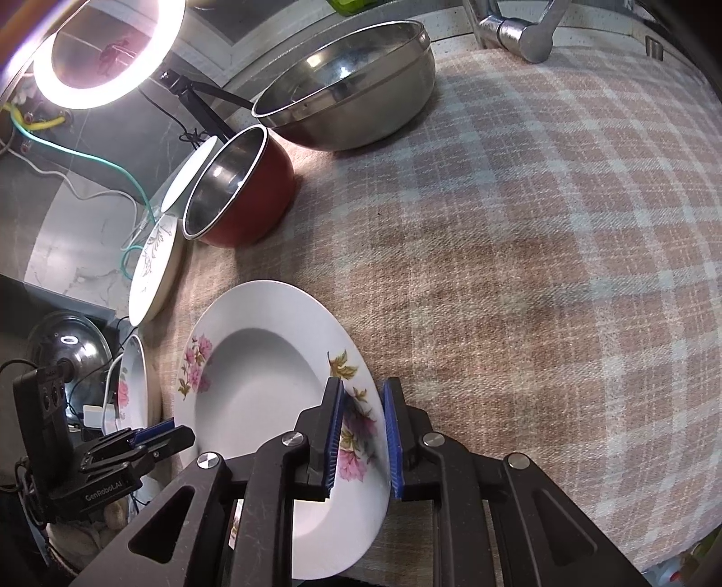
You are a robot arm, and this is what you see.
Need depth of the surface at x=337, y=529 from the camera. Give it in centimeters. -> 11.2 centimeters
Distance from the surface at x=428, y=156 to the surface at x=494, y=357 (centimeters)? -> 13.6 centimeters
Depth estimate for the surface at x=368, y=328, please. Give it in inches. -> 6.1 inches
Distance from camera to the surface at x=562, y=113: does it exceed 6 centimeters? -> yes
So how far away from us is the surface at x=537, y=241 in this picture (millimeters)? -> 122 millimeters
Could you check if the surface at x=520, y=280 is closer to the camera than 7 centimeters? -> no
